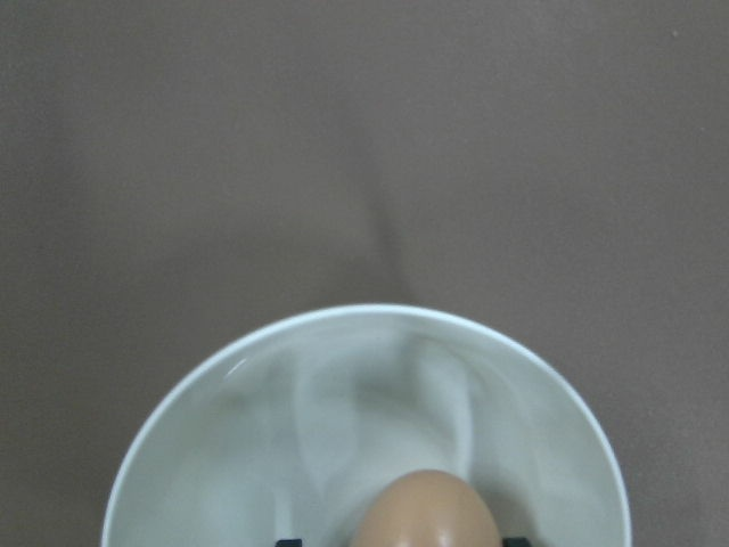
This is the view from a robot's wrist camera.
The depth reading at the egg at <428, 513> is 14 cm.
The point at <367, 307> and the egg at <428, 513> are 6 cm apart.
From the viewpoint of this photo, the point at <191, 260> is 17 cm away.
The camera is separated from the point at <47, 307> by 17 cm.
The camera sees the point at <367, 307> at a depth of 16 cm.
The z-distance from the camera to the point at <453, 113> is 17 cm.
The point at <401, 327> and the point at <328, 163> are 6 cm apart.
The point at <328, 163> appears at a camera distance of 17 cm.
